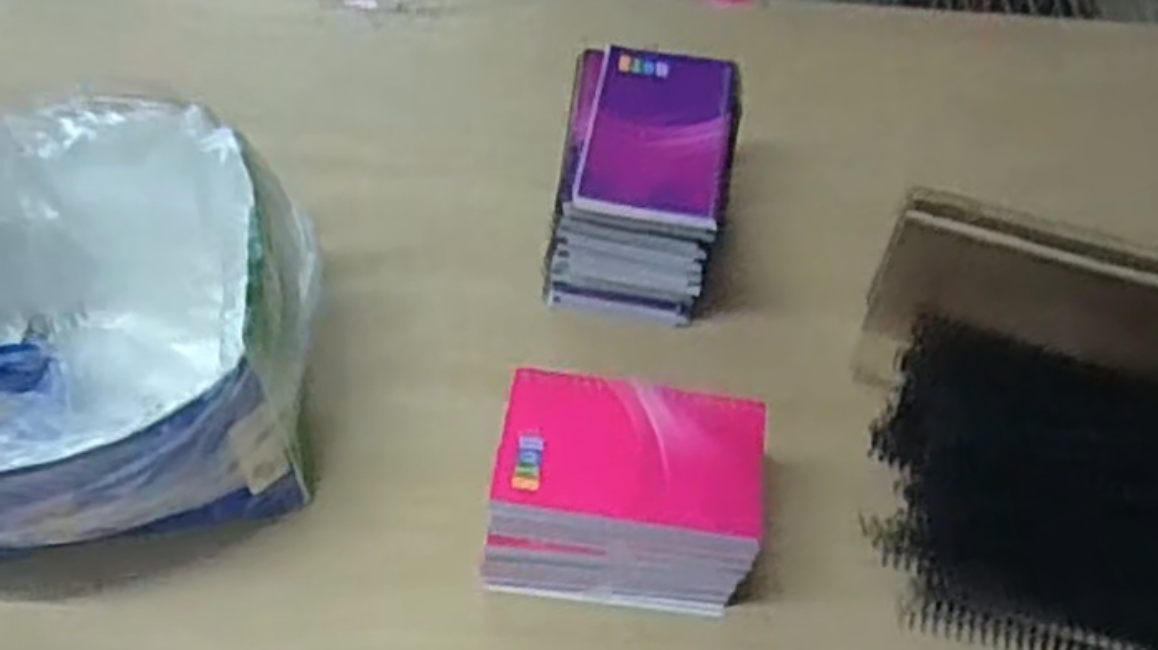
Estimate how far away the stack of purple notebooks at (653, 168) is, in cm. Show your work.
Endpoints: (664, 52), (622, 314)
Physical span ≈ 16.5 cm
Apparent span = √((664 - 622)² + (314 - 52)²) = 265 px
Focal length ≈ 1150 px
Distance = focal length × physical span / apparent span = 1150 × 16.5 / 265 = 71.6 cm
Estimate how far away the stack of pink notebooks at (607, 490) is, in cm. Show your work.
Endpoints: (490, 476), (763, 509)
Physical span ≈ 14.4 cm
Apparent span = √((763 - 490)² + (509 - 476)²) = 275 px
Distance = focal length × physical span / apparent span = 1150 × 14.4 / 275 = 60.2 cm
